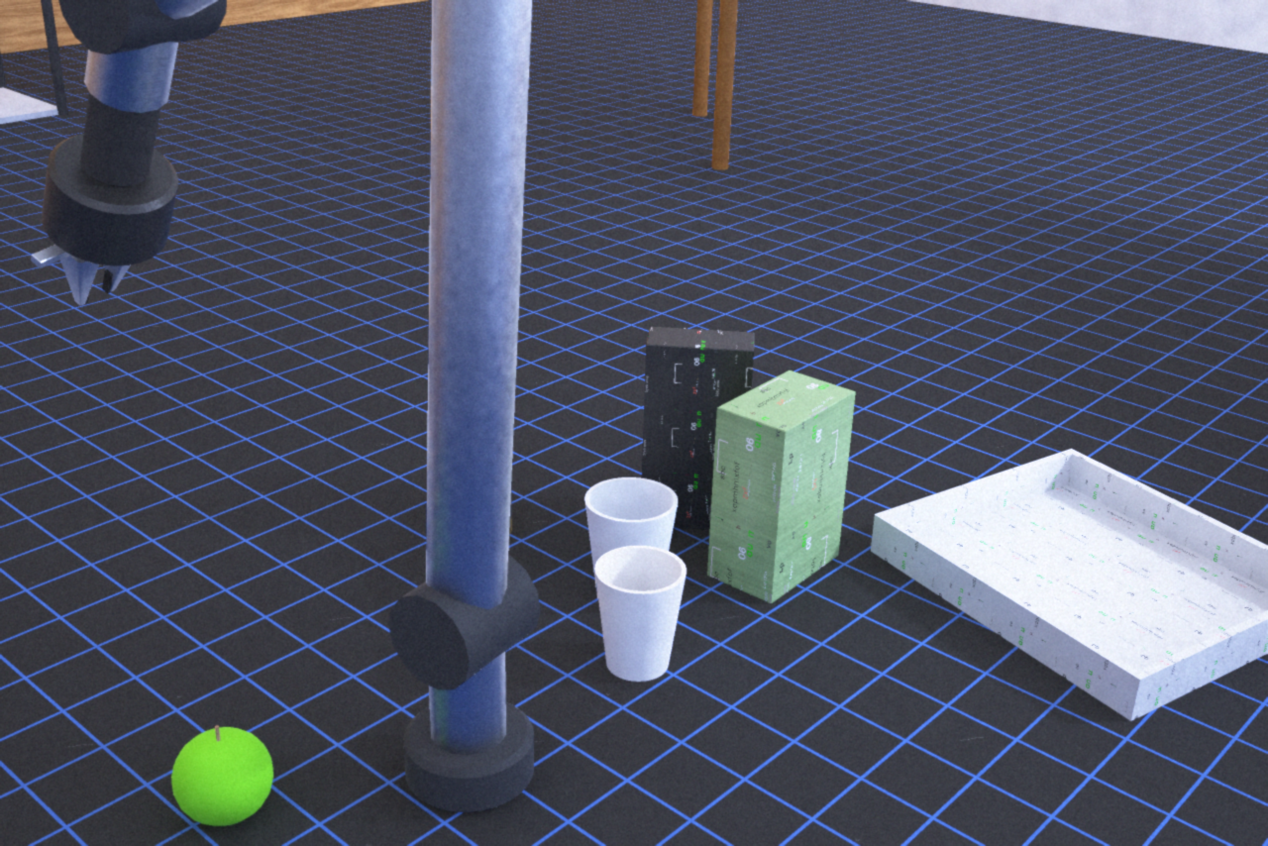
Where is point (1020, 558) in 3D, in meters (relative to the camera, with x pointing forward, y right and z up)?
(1.190, 0.331, -0.116)

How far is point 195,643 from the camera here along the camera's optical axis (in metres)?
1.049

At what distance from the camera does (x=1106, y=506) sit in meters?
1.278

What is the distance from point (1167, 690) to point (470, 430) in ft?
1.844

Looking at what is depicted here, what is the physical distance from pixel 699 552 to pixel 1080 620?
1.029 feet

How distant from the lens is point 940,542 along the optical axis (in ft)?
3.972

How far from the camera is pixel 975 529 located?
1.233 metres

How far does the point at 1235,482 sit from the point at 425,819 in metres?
0.864

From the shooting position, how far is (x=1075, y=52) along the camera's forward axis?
132.33 inches

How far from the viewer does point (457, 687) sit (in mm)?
844

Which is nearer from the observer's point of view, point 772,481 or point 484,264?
point 484,264

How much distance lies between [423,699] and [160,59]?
465 mm

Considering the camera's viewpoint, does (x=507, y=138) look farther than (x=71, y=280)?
No

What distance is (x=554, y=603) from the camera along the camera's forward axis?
1.112m

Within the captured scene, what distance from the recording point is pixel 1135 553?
120.3 centimetres

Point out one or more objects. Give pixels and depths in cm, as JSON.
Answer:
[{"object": "cup", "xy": [639, 613], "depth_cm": 98.7}, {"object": "box", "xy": [689, 410], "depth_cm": 117.7}]

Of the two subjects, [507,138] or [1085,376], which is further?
[1085,376]

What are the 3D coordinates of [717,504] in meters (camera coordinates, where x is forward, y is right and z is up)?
(1.122, 0.068, -0.066)
